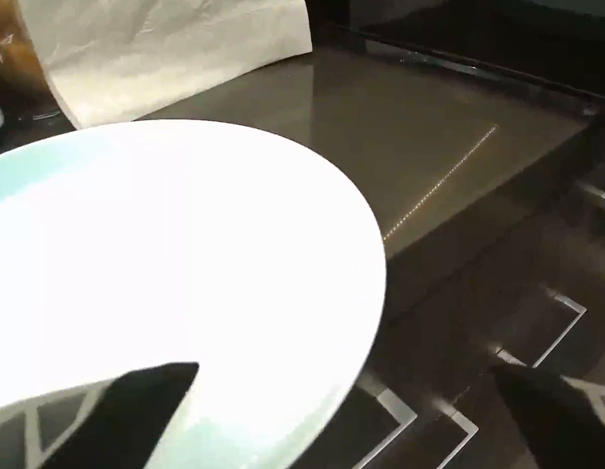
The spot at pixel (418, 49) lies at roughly 12.1 in from the camera.
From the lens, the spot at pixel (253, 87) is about 11.9 in away.
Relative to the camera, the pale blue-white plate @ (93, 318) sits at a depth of 7.0 in.
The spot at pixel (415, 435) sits 12.9 in from the camera.
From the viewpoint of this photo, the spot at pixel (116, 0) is 9.7 in away.
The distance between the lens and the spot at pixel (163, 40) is 10.9 in.
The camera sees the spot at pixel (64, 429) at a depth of 3.1 in.
